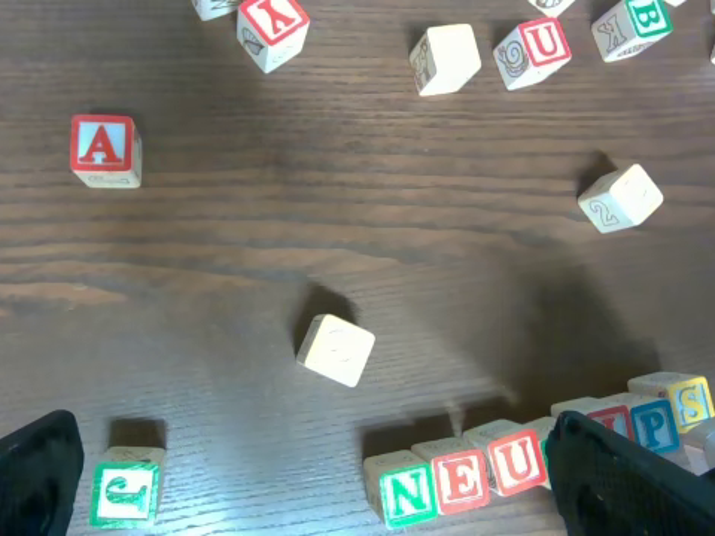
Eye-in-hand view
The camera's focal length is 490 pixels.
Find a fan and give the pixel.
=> Not in view
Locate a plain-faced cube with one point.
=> (337, 347)
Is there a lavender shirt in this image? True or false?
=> False
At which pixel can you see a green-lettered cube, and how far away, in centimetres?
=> (125, 493), 23 centimetres
